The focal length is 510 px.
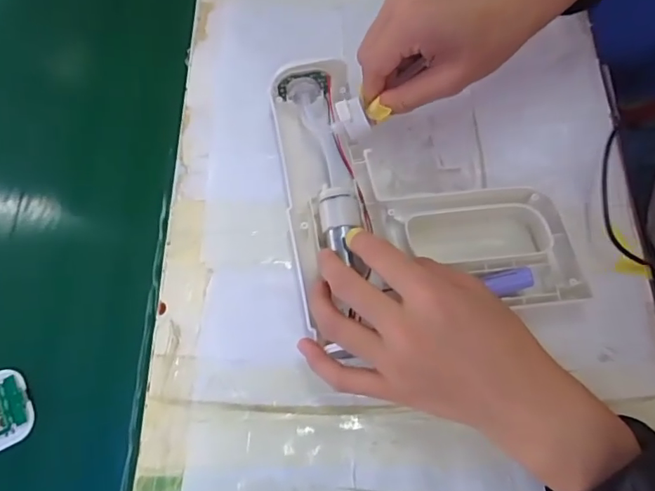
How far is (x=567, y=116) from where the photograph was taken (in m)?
0.404

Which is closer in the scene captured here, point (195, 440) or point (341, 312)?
point (341, 312)

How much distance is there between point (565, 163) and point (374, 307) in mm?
222

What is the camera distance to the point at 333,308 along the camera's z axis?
0.962 feet

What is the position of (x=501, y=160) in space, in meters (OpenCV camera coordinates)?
(0.135, -0.066, 0.395)

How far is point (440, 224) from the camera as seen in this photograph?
37.5 cm

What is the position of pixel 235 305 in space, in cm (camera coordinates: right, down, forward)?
(-6.3, 4.1, 35.0)

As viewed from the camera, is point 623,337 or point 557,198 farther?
point 557,198

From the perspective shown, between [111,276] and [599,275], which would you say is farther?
[111,276]

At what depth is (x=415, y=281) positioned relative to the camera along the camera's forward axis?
26.5 cm

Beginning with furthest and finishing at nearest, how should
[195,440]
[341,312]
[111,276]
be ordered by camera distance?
1. [111,276]
2. [195,440]
3. [341,312]

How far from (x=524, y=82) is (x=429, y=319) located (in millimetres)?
251

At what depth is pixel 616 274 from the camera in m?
0.360

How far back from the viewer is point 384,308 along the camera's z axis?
270 mm

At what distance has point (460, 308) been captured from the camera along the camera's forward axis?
0.256 metres

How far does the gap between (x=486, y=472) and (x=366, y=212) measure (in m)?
0.181

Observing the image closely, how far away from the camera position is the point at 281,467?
0.313m

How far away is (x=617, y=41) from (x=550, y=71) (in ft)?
0.953

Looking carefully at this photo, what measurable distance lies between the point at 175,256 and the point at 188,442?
12.6 centimetres

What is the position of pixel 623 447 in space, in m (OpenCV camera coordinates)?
(0.146, 0.099, 0.252)

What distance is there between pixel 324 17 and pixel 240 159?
0.534ft

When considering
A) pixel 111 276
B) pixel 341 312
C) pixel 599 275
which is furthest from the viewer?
pixel 111 276

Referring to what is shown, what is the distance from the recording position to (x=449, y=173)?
1.263 ft
